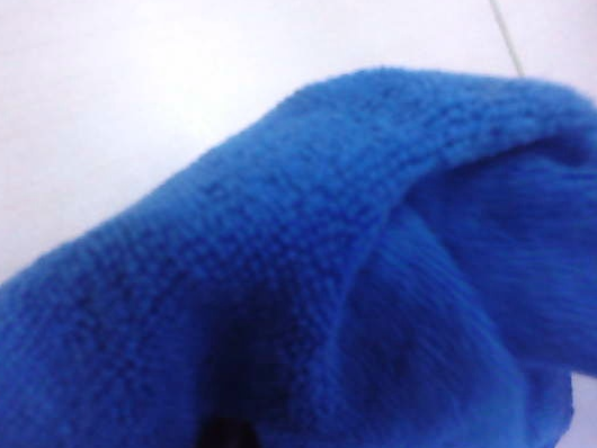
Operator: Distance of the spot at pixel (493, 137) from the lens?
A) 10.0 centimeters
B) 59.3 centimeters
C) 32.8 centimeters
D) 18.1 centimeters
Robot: A
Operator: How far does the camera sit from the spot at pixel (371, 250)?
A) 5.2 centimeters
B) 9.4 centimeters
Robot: B
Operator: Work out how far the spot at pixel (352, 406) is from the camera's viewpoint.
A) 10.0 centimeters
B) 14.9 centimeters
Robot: A
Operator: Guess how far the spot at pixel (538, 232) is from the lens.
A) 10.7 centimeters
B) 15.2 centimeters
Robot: A
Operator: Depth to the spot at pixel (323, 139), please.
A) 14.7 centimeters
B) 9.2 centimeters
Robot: B
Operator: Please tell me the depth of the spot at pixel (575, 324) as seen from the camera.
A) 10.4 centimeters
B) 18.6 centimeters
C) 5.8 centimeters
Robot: A
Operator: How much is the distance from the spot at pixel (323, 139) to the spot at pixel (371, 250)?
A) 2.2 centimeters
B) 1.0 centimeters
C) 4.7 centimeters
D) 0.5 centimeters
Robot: A
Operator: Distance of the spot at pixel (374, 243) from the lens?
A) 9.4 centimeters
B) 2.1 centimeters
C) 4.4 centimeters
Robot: A
